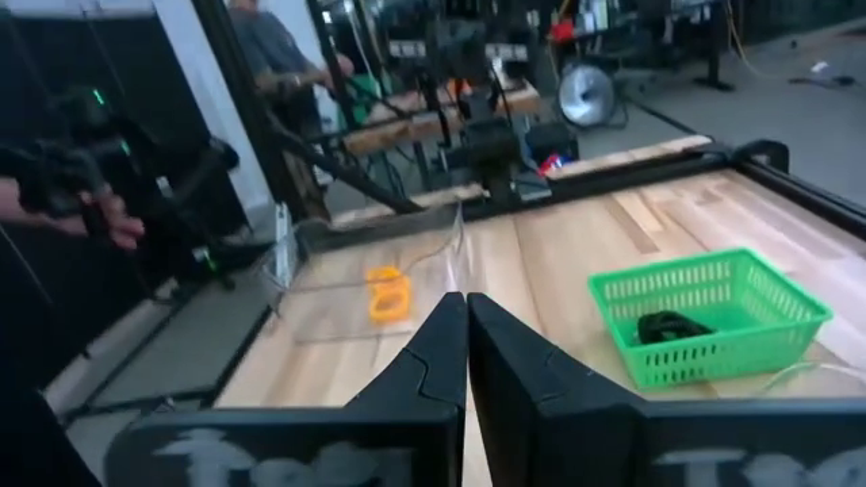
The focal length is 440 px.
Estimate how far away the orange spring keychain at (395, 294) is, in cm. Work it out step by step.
True size ≈ 5.3 cm
Edge pixels: (372, 296), (410, 293)
Size in pixels = √((410 − 372)² + (296 − 293)²) = 38 px
Depth = focal length × true size ÷ size in pixels = 440 × 5.3 ÷ 38 = 61.4 cm
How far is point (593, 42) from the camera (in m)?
3.903
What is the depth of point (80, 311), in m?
2.430
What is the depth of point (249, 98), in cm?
67.1
